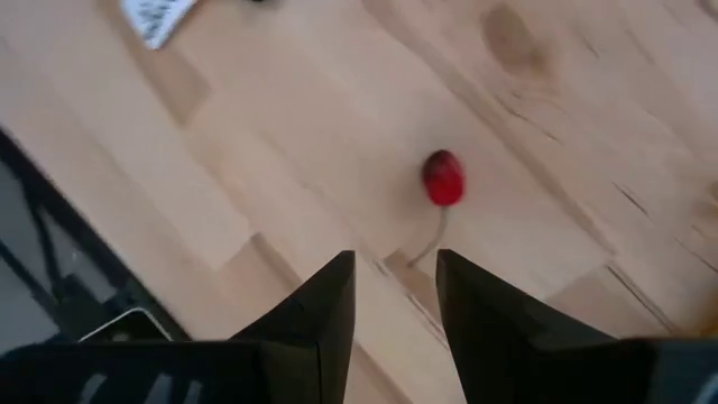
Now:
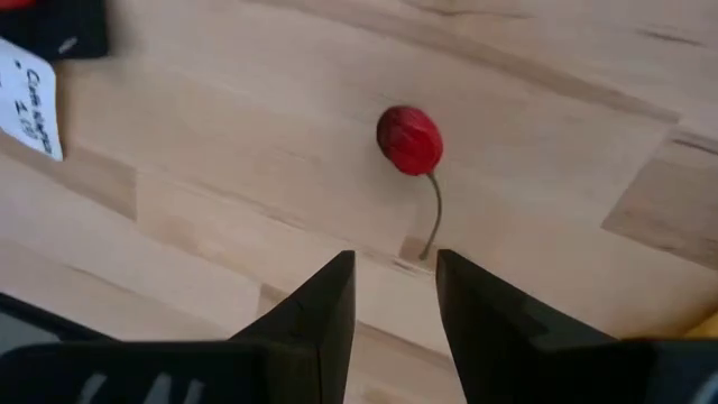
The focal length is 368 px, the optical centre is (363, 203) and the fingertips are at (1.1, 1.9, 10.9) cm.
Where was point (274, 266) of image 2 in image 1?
[276, 223]
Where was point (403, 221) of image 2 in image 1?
[400, 234]
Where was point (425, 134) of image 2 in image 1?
[459, 179]
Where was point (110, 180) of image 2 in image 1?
[185, 86]
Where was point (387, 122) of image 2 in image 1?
[438, 158]
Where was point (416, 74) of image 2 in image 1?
[470, 137]
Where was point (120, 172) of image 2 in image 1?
[198, 85]
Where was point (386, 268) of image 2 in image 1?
[368, 266]
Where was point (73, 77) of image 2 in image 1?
[215, 0]
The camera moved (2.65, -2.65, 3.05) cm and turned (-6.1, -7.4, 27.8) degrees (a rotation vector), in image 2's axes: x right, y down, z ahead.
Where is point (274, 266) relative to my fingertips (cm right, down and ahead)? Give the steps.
In image 1: (276, 223)
Lens distortion: small
Corrected for the turn = (276, 223) rotated by (6.1, 7.4, -27.8) degrees = (333, 211)
Parallax in x = 333 - 274 = 59 px
Pixels from centre = 333 - 363 = -30 px
Depth = (focal length * move right - pixels from centre * move ahead) / parallax = (368 * 2.65 - (-30) * 3.05) / 59 = (975.2 - (-91.5)) / 59 = 1066.7 / 59 = 18.1 cm
Right of the camera = (x - centre x) * depth / focal length = (274 - 363) * 18.1 / 368 = -4.4 cm
Down from the camera = (y - centre y) * depth / focal length = (266 - 203) * 18.1 / 368 = 3.1 cm
From the fingertips = (right, down, depth) - fingertips = (-4.4, 3.1, 18.1) - (1.1, 1.9, 10.9) = (-5.5, 1.2, 7.2) cm
Between the fingers? no
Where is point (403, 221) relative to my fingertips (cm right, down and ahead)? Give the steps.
In image 1: (400, 234)
Lens distortion: small
Corrected for the turn = (400, 234) rotated by (6.1, 7.4, -27.8) degrees = (448, 164)
Parallax in y = 164 - 221 = -57 px
Pixels from centre = 164 - 203 = -39 px
Depth = (focal length * move down - pixels from centre * move ahead) / parallax = (368 * (-2.65) - (-39) * 3.05) / (-57) = (-975.2 - (-118.95)) / (-57) = -856.25 / (-57) = 15.0 cm
Right of the camera = (x - centre x) * depth / focal length = (403 - 363) * 15.0 / 368 = 1.6 cm
Down from the camera = (y - centre y) * depth / focal length = (221 - 203) * 15.0 / 368 = 0.7 cm
From the fingertips = (right, down, depth) - fingertips = (1.6, 0.7, 15.0) - (1.1, 1.9, 10.9) = (0.5, -1.2, 4.1) cm
Between the fingers? no
